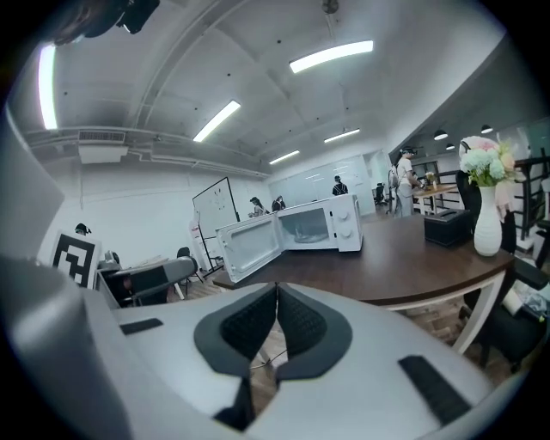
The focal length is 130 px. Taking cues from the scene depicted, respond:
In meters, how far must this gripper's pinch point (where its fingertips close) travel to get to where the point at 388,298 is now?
0.332

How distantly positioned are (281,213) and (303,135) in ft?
16.491

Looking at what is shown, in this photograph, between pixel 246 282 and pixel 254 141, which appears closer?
pixel 246 282

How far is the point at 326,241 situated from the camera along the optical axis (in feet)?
2.096

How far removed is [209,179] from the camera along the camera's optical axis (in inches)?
146.27

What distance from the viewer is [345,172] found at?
183.69 inches

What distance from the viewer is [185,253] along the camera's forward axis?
226.4cm

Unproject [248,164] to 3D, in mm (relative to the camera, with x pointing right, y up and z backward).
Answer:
(-1178, 2259, -5008)

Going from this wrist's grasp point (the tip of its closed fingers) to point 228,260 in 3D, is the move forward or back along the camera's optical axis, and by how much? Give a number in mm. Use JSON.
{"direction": "forward", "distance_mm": 403}

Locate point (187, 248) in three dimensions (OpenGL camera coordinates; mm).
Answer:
(-1788, -580, -2255)

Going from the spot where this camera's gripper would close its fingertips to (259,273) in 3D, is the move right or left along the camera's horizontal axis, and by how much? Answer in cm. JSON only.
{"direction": "left", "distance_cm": 7.6}

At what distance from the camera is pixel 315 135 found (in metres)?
4.659

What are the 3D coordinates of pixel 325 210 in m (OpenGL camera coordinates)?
(0.222, 0.041, -0.583)

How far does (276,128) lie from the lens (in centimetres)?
402.9

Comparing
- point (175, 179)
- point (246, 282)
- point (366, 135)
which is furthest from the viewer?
point (366, 135)

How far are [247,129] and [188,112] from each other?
193.3 cm

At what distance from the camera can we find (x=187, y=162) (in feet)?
9.188

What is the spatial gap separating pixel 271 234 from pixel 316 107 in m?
4.547

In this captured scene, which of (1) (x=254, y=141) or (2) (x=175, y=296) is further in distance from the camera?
(1) (x=254, y=141)

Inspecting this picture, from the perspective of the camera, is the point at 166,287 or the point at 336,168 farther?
the point at 336,168

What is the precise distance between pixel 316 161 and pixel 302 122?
5.591 feet

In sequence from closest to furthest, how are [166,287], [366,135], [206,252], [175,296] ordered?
[166,287] → [175,296] → [206,252] → [366,135]

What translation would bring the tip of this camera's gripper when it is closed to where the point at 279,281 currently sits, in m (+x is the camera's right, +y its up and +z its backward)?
(0.015, -0.186, -0.367)

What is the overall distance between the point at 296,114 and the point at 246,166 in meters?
2.634

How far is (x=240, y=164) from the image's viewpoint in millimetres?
4584

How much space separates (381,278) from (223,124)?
4.424 meters

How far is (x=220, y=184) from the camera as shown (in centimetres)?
198.0
